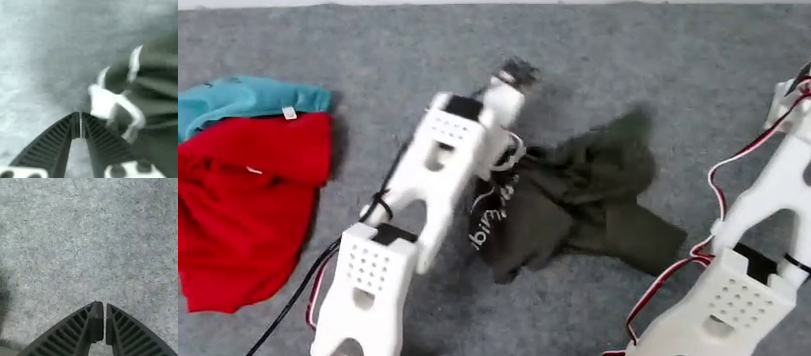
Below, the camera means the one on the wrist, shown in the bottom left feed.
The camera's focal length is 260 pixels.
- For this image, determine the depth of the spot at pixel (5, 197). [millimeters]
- Roughly 268 millimeters
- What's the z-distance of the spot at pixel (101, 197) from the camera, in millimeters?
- Roughly 266 millimeters
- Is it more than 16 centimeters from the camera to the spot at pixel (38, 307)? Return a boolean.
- True
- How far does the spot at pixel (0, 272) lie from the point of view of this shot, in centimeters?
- Roughly 26.6 centimeters
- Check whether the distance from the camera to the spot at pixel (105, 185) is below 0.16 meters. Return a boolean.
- False
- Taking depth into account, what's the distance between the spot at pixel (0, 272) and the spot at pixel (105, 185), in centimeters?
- Roughly 13.6 centimeters
